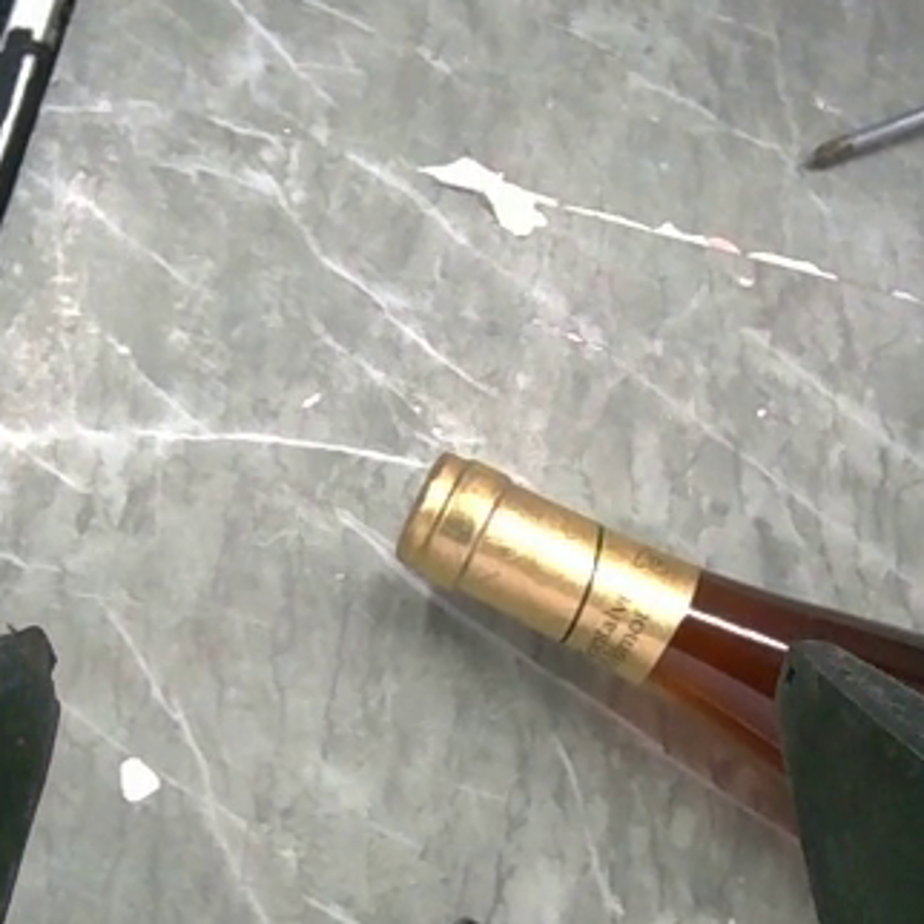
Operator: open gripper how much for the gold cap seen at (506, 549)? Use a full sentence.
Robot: Edge to edge, the gold cap seen at (506, 549) spans 1.0 inches.
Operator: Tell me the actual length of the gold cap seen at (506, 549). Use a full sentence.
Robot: From one end to the other, the gold cap seen at (506, 549) is roughly 2.4 inches.
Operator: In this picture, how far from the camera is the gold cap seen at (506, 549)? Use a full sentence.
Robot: The distance from the camera to the gold cap seen at (506, 549) comes out to 10.6 inches.
